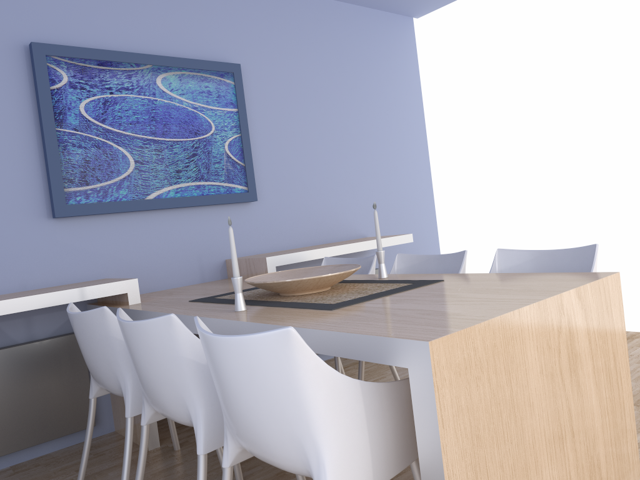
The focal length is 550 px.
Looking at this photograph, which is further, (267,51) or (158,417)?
(267,51)

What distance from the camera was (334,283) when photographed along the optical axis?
2236 millimetres

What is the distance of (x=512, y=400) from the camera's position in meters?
1.39

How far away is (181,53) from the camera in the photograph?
3435mm

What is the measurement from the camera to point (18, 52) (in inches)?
112

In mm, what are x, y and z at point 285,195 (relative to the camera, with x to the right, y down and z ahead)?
(-239, -309, 3892)

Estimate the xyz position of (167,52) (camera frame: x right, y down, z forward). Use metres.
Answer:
(-0.93, -1.14, 3.38)

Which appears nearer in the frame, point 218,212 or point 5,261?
point 5,261

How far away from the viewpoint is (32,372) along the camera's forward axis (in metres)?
2.73

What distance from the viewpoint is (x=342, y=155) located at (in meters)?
4.26

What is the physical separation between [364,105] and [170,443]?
114 inches

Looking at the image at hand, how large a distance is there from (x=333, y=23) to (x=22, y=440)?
3.45 meters

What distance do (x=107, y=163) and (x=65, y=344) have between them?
3.23 feet

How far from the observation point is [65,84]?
9.57 feet

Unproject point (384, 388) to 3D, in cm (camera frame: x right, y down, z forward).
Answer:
(15, 36, 133)

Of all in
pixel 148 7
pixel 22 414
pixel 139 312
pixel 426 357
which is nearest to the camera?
pixel 426 357

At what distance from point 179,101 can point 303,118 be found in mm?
1006

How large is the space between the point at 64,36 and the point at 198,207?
1.18 metres

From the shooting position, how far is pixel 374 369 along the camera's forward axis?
3.64 m

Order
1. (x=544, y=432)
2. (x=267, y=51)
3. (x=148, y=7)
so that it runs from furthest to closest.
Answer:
1. (x=267, y=51)
2. (x=148, y=7)
3. (x=544, y=432)

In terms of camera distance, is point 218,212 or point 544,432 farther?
point 218,212

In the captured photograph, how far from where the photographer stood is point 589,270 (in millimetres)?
2145

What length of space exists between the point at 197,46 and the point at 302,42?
88cm
